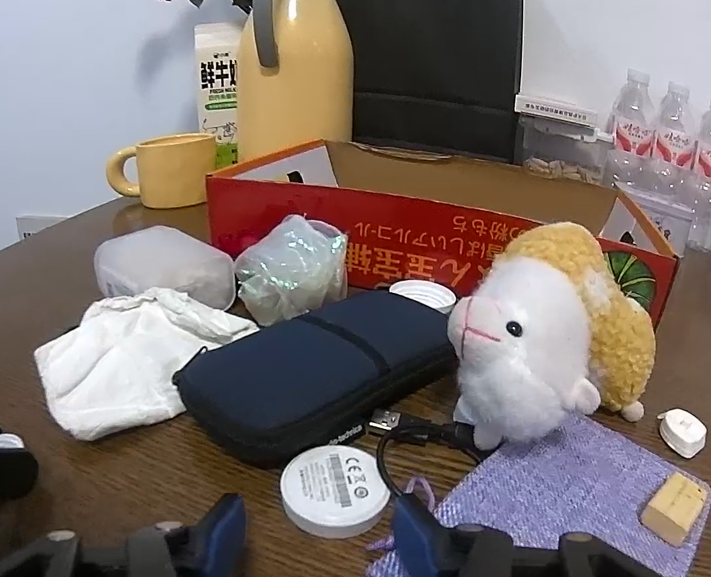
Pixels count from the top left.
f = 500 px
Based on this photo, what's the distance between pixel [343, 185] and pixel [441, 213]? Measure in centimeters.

27.2 centimeters

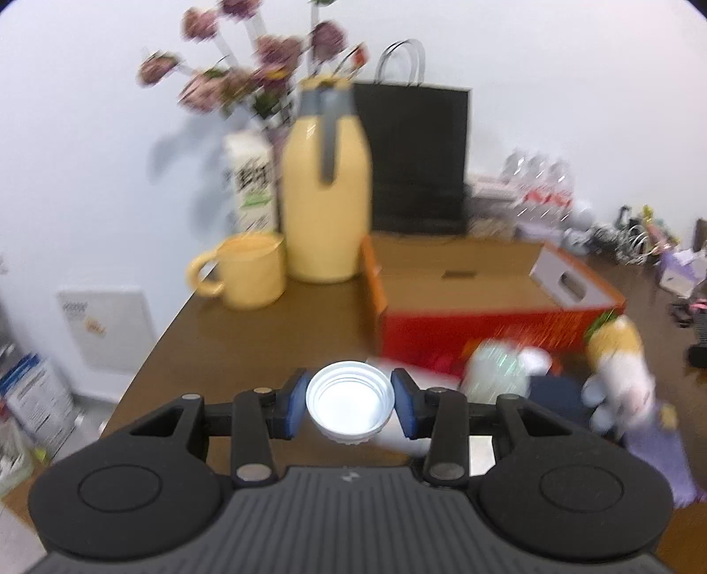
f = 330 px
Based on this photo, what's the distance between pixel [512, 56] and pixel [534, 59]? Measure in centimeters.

6.1 centimeters

